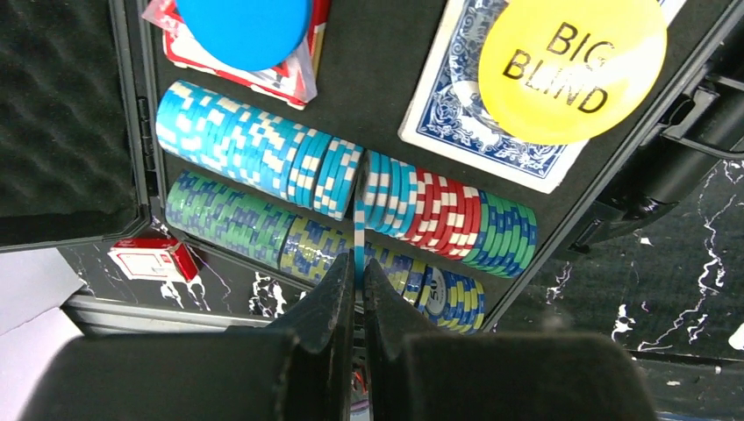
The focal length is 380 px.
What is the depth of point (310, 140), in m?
0.167
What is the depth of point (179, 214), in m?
0.204
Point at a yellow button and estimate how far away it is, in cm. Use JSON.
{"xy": [572, 57], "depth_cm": 10.9}
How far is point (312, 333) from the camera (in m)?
0.073
